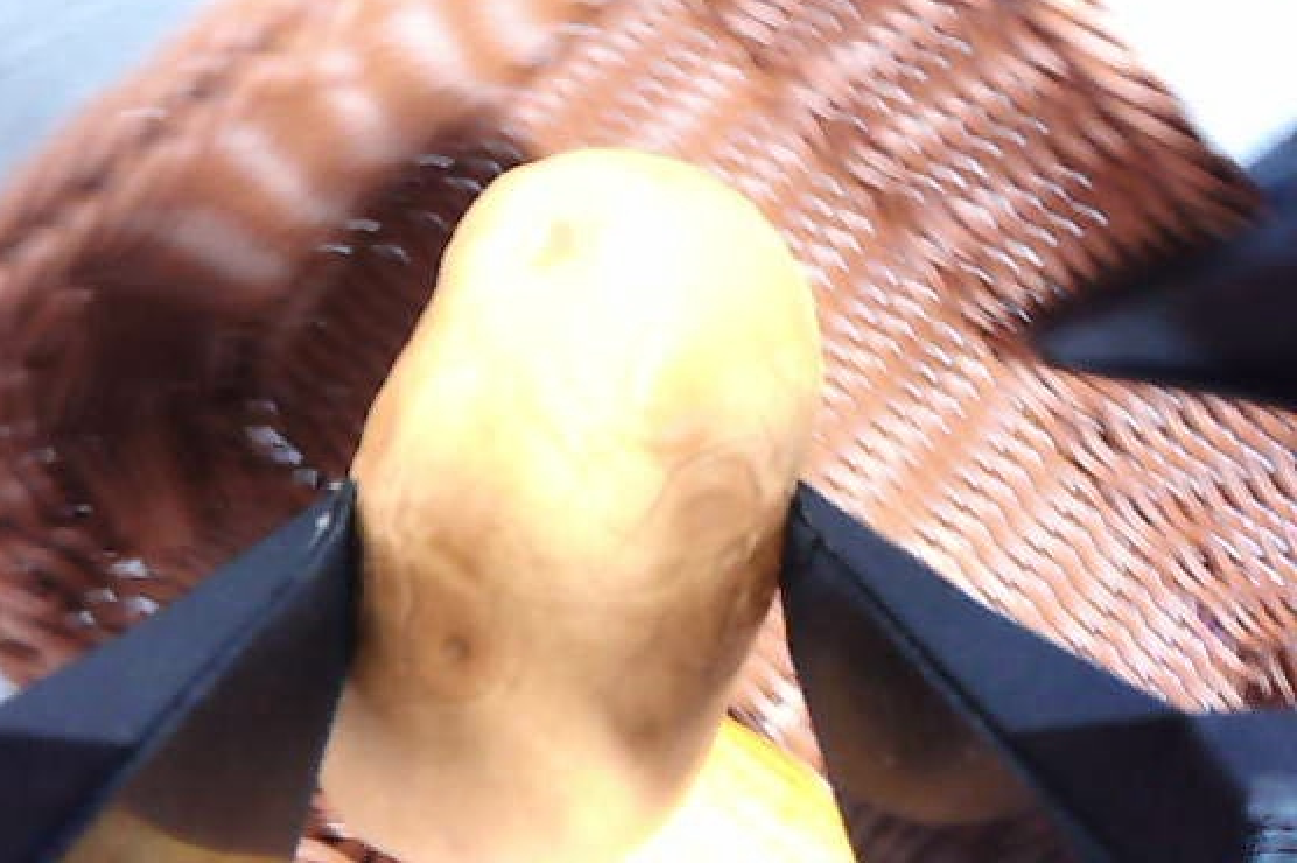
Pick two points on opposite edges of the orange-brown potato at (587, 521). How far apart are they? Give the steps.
Physical span ≈ 5.0 cm
Edges: (356, 467), (778, 566)
Apparent span = √((778 − 356)² + (566 − 467)²) = 433 px
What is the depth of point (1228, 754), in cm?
6.7
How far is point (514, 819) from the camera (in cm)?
11.7
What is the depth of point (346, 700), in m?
0.126
